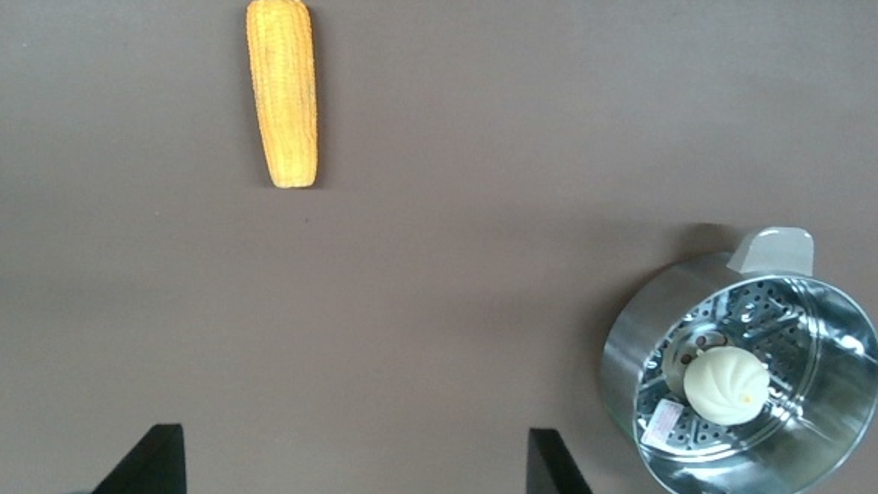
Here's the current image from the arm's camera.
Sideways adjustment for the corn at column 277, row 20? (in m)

0.082 left

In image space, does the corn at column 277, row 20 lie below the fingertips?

no

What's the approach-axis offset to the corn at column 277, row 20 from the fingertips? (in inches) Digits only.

12.4

